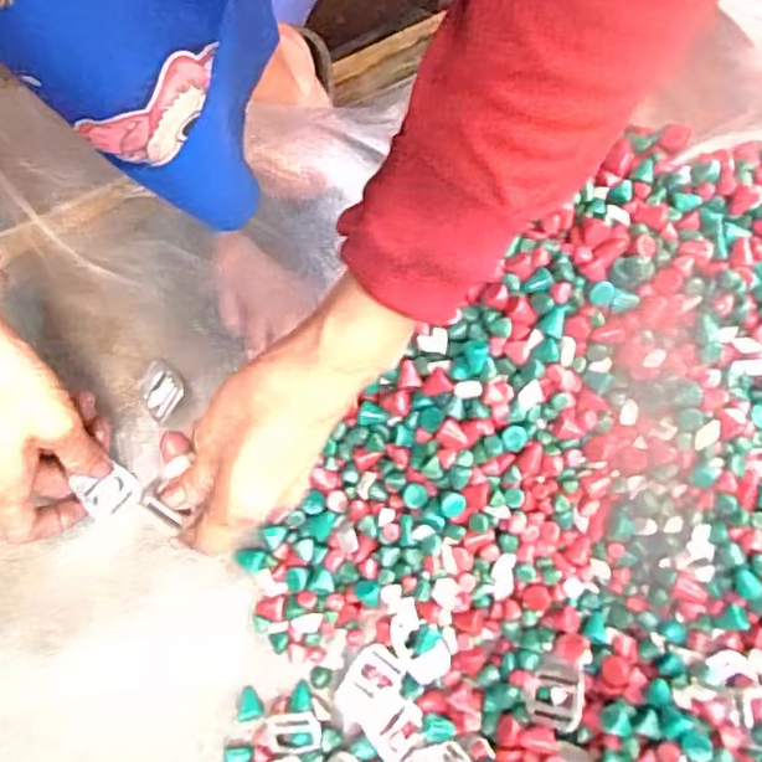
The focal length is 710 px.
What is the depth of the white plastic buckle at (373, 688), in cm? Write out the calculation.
Edges: (375, 643), (375, 732)
Real size ≈ 4.9 cm
Size in pixels = 732 - 643 = 89 px
Distance = focal length × real size / size in pixels = 710 × 4.9 / 89 = 39.1 cm
